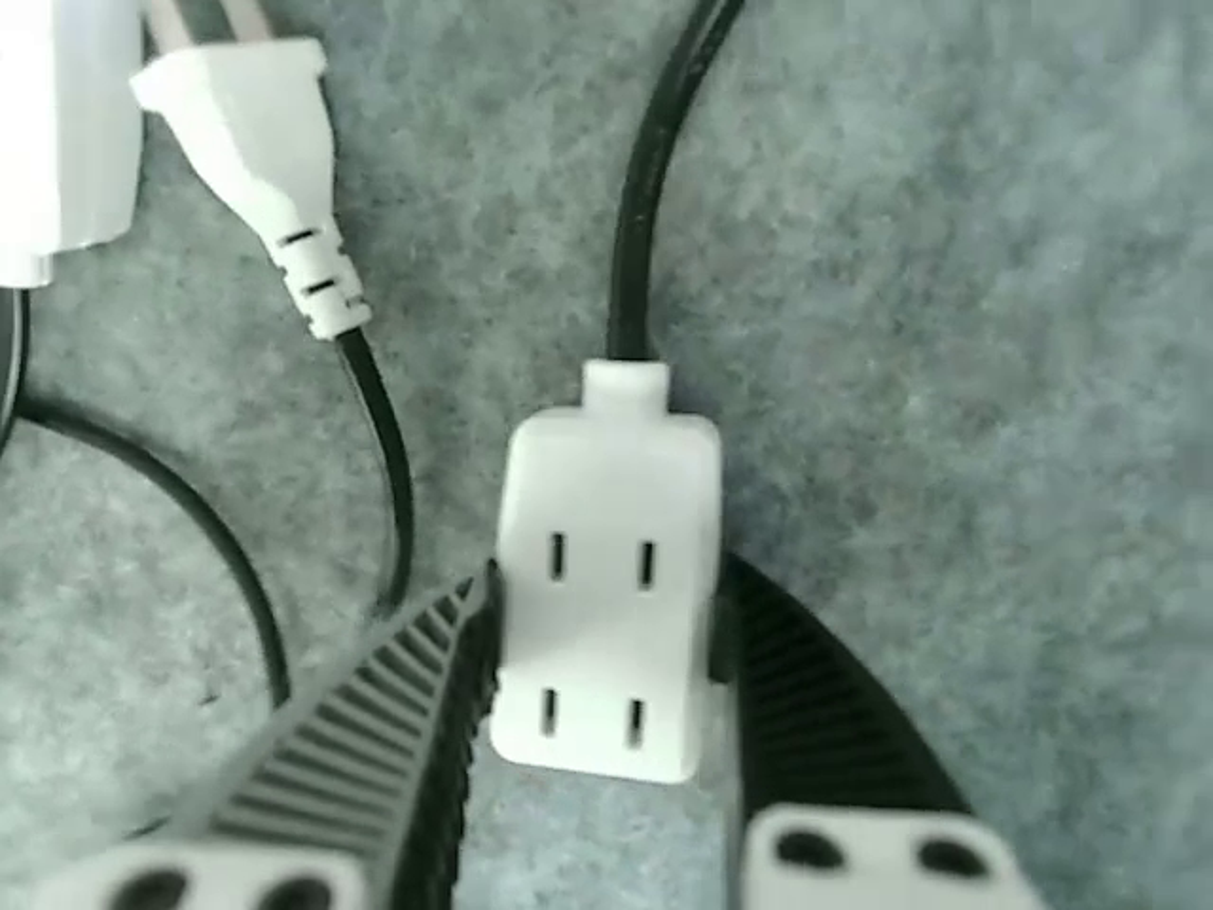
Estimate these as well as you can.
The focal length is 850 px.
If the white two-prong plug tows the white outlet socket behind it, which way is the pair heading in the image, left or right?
left
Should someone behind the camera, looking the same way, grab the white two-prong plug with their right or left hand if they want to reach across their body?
right
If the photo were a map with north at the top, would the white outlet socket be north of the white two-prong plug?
no
